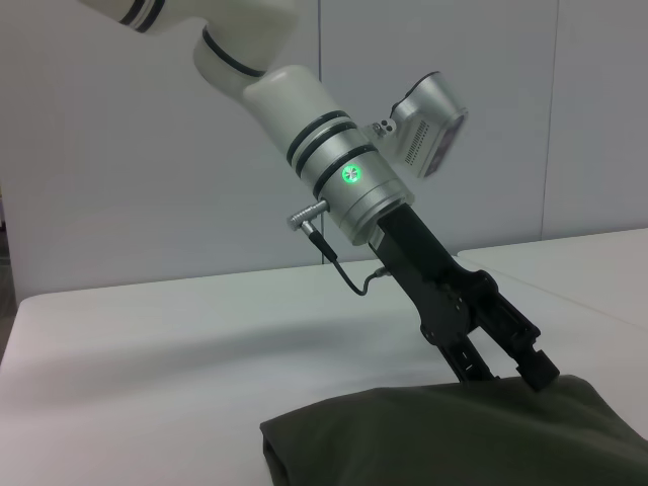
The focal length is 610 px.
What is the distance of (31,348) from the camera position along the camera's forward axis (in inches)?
22.92

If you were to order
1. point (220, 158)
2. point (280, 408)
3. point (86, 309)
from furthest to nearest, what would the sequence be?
point (220, 158) > point (86, 309) > point (280, 408)

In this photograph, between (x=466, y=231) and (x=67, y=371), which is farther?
(x=466, y=231)

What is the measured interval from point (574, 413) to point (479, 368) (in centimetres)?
6.9

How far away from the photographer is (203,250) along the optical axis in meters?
0.818

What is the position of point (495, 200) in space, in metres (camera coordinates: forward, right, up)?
(0.993, 0.267, 0.070)

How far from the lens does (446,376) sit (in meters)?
0.516

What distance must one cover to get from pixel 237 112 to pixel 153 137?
11.1 cm

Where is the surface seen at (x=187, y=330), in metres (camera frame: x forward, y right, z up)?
(0.630, -0.146, -0.089)

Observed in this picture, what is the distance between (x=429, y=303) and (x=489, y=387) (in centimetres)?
7.5

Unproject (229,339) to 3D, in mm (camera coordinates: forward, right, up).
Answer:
(605, -99, -94)

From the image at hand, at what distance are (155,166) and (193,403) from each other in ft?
1.262

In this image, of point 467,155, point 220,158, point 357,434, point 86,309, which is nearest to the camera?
point 357,434

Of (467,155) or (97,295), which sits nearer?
(97,295)

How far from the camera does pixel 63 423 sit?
0.446 metres

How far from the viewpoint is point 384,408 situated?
425mm

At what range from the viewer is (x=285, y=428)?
1.346 ft

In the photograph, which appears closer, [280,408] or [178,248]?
[280,408]

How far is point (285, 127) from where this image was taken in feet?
1.544

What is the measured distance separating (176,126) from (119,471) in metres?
0.485

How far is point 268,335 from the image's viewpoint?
61.4 cm

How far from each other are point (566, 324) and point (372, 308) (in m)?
0.204

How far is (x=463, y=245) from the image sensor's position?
38.85 inches
